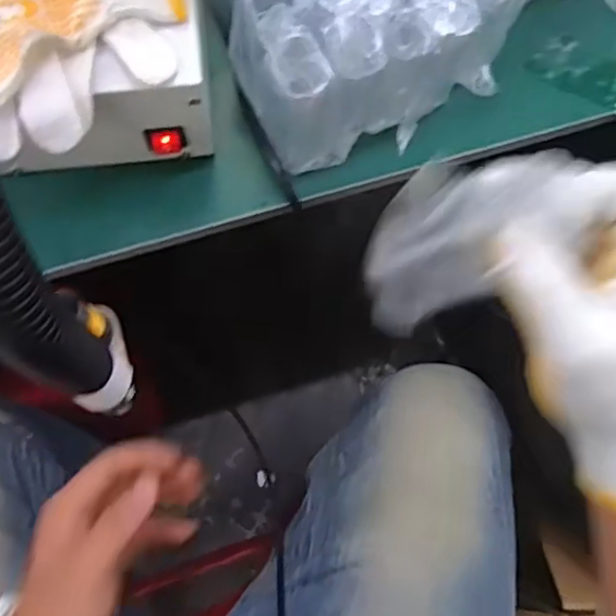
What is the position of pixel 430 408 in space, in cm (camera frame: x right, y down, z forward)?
(10.7, 8.6, 62.9)

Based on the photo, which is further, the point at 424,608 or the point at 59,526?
the point at 424,608

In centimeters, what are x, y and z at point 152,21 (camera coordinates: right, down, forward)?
(-9.0, -16.4, 35.5)

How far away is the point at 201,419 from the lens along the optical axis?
1082 mm

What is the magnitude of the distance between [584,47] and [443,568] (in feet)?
1.340

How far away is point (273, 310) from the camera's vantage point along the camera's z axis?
3.474ft

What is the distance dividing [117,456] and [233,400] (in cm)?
67.7

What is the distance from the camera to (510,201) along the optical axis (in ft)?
0.997

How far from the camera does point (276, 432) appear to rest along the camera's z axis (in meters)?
1.119

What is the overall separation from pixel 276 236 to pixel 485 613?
0.598 m

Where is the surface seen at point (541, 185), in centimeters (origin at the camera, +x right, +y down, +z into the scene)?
(10.2, -5.6, 29.9)

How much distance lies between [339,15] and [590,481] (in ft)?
0.916

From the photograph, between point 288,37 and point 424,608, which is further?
point 424,608

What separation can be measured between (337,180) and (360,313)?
62.8 centimetres

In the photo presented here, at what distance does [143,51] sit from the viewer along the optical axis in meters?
0.346

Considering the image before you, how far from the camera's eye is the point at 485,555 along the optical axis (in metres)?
0.571

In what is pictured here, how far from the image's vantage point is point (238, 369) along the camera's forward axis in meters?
1.078

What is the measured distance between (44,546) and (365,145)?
0.325 metres

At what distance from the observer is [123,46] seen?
34.4 cm

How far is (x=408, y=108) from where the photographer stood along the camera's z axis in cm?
43.7
